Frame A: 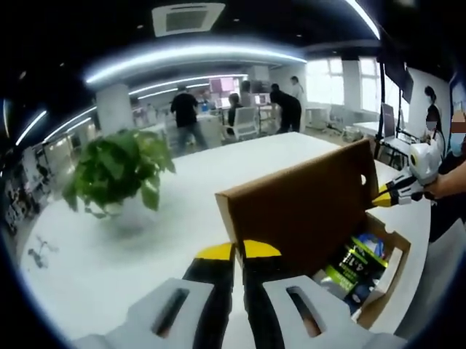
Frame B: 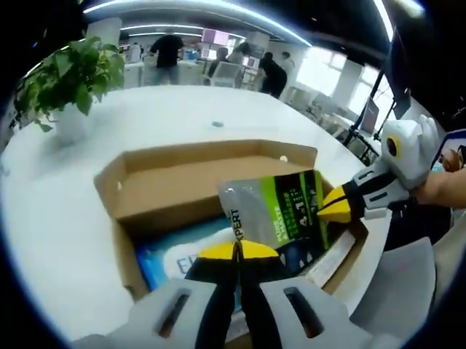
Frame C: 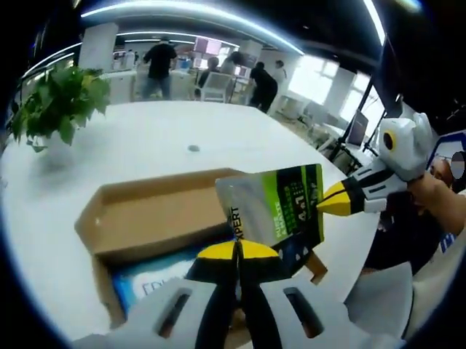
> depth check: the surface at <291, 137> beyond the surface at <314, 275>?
Yep
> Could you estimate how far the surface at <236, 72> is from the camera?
320.5 centimeters
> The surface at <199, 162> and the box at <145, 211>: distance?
22.5 centimeters
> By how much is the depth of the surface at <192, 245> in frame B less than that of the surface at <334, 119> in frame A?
380.9 centimeters
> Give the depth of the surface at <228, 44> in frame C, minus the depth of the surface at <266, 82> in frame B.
142.9 centimeters
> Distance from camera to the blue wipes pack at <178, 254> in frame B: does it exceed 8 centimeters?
Yep
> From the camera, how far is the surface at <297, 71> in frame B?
433.7 centimeters
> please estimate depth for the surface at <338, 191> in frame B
17.6 centimeters
